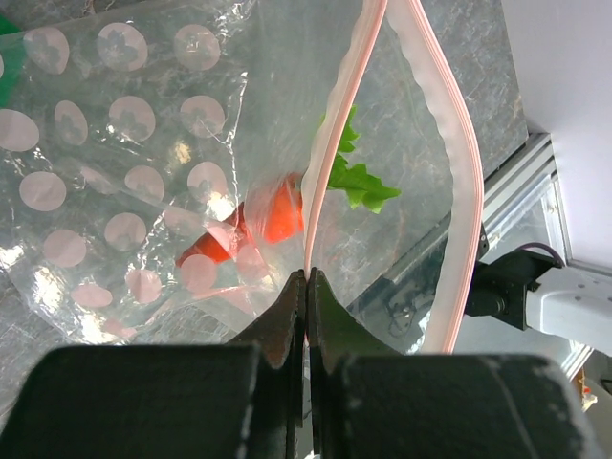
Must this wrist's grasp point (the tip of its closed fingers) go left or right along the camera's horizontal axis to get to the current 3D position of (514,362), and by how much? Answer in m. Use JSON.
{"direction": "right", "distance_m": 0.020}

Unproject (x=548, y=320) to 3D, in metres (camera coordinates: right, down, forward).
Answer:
(0.243, 0.092, 0.382)

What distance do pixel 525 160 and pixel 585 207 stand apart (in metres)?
0.167

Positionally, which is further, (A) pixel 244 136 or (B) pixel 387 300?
(B) pixel 387 300

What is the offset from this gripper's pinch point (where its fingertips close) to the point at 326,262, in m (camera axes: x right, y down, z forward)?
(0.019, 0.018, 0.286)

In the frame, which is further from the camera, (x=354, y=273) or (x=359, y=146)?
(x=354, y=273)

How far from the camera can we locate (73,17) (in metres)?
0.273

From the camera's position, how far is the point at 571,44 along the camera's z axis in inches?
19.90

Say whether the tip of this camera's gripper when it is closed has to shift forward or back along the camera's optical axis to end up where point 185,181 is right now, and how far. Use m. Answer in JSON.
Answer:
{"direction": "forward", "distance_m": 0.186}

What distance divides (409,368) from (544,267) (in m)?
0.458

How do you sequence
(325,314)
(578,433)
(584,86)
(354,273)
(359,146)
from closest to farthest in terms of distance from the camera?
(578,433)
(325,314)
(359,146)
(354,273)
(584,86)

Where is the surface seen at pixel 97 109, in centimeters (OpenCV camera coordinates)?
(-16.8, -9.5, 29.1)

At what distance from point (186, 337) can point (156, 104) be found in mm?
217

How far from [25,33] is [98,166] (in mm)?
99

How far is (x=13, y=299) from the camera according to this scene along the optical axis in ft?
0.946

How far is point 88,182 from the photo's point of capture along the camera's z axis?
0.977 feet

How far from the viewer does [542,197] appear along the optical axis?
0.639m

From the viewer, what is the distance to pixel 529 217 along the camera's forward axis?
629 mm

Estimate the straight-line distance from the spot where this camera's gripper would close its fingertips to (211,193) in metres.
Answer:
0.224

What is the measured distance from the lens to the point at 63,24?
0.888 ft

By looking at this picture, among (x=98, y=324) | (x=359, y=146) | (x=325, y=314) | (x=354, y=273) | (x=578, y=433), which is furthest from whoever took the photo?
(x=354, y=273)

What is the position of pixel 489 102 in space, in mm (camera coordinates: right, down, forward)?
(249, -180, 524)

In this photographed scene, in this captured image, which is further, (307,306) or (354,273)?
(354,273)

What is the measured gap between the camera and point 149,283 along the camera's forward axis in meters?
0.333

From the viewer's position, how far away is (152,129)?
314mm

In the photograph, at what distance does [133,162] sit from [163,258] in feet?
0.283

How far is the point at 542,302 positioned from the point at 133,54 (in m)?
0.443
